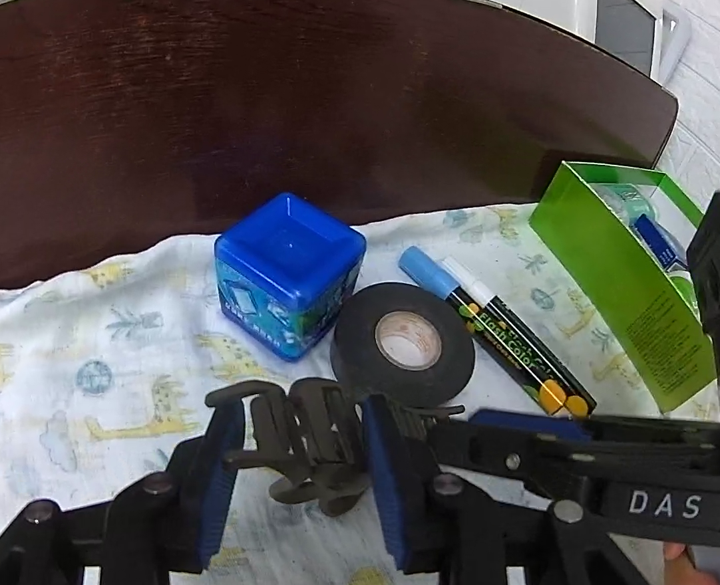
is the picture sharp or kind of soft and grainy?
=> a bit soft and grainy
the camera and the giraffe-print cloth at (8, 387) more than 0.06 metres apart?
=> Yes.
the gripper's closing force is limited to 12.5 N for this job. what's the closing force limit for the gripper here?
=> the closing force limit is 12.5 N.
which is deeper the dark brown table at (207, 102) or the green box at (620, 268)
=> The green box.
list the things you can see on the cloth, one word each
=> cube, tape, markers, box, clip
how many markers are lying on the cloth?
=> there are two markers on the cloth.
